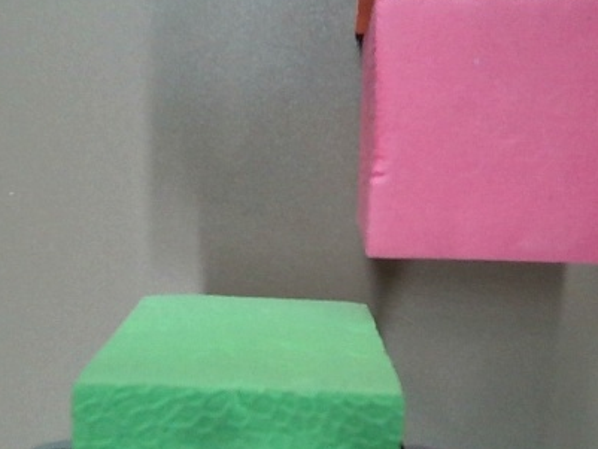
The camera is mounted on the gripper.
Locate a pink block and estimate the distance from the camera (inches).
Answer: (498, 124), 5.1 inches
Please give distance of the green block @ (239, 422) from point (96, 220). I need it in inches.
Answer: 4.8
